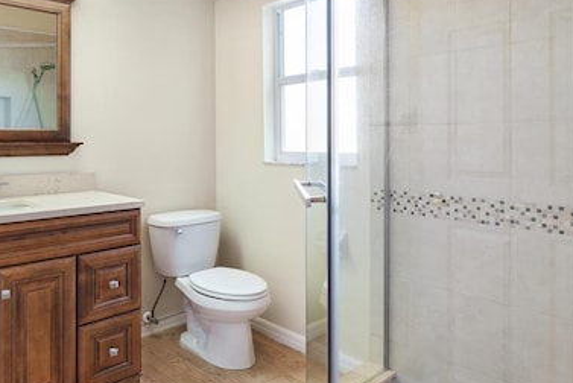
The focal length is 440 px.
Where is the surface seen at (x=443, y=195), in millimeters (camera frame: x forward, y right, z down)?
(1757, 591, 6)

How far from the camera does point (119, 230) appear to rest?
186cm

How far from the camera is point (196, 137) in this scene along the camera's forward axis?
274cm

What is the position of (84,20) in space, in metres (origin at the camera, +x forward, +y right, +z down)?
(2.16, -1.08, -0.91)

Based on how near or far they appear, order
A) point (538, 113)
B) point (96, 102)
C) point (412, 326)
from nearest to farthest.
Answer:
1. point (538, 113)
2. point (412, 326)
3. point (96, 102)

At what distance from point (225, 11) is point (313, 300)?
186 centimetres

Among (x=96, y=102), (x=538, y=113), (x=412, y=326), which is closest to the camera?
(x=538, y=113)

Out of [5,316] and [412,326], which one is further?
[412,326]

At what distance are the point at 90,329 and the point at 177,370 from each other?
0.61 metres

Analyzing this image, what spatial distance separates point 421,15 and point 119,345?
1.86 m

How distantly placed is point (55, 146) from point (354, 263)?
1.54m

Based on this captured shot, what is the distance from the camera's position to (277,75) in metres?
2.53

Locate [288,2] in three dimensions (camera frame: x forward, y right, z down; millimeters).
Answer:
(2382, 3, -1068)

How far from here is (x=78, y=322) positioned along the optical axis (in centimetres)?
174

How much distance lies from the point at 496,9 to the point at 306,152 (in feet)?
3.39

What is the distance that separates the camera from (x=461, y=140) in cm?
169

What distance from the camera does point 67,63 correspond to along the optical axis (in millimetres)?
2087

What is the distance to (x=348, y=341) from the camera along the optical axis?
1.72 m

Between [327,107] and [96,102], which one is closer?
[327,107]

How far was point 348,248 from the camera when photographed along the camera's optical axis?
1.71 metres

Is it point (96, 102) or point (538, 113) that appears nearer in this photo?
point (538, 113)

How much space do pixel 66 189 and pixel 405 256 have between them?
1.65m

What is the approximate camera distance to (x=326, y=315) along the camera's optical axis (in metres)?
1.62
